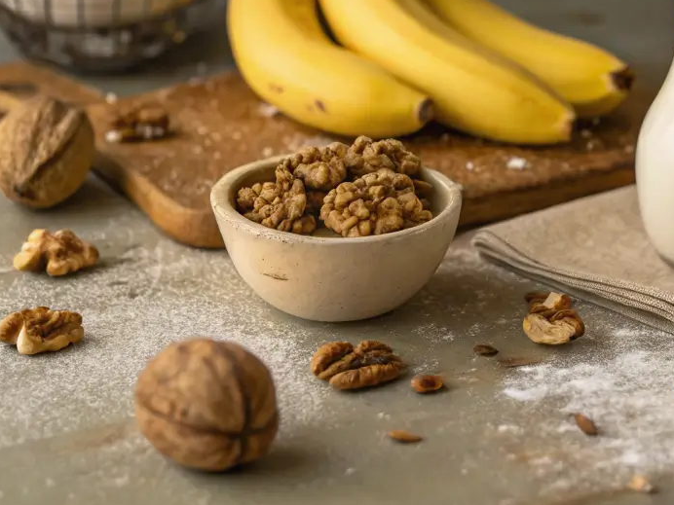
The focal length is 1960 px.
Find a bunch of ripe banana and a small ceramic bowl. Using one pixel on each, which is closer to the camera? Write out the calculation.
Bunch of ripe banana: at (394, 21), depth ≈ 91.8 cm
Small ceramic bowl: at (334, 258), depth ≈ 74.3 cm
Depths: 74.3 < 91.8
Closer: small ceramic bowl
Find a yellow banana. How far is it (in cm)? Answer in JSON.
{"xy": [413, 27], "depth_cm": 91.5}
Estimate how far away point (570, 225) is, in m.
0.837
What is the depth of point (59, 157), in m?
0.844
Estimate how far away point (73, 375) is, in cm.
73.3
